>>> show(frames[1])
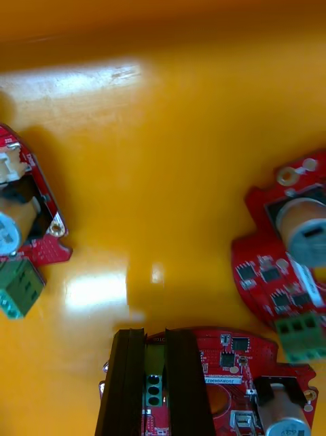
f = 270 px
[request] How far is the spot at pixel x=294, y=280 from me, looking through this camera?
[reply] 100 mm
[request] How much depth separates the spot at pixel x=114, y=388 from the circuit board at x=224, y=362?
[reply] 32 mm
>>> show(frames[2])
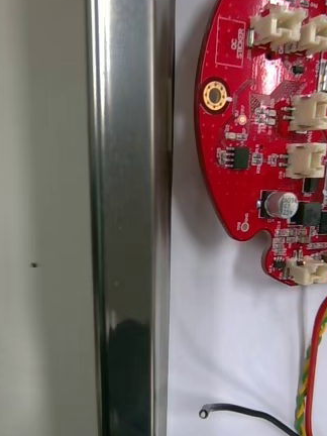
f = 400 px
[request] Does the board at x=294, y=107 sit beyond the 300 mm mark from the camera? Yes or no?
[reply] no
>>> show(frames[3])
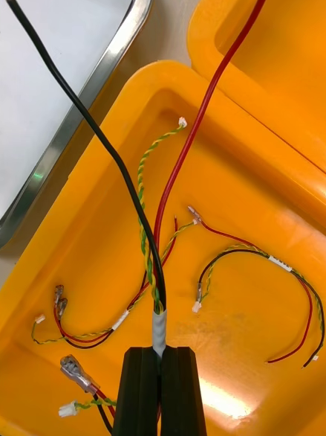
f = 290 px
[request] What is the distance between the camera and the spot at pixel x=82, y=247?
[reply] 264 mm
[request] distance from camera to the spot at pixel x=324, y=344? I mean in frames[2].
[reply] 153 mm
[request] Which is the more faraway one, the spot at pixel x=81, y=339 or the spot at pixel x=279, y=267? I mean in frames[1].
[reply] the spot at pixel x=81, y=339
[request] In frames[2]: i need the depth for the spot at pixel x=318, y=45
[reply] 127 mm
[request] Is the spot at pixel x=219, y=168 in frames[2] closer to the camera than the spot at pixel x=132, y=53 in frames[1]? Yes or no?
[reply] no
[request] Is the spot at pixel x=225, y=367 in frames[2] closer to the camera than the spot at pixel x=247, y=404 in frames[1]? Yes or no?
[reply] no
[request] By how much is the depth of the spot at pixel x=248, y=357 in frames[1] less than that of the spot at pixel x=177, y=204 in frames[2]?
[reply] 22 mm
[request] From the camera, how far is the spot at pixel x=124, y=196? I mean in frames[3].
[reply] 250 mm
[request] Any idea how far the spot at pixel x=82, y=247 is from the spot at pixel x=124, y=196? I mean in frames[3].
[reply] 61 mm
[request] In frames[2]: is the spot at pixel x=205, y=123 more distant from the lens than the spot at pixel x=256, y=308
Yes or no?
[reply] no
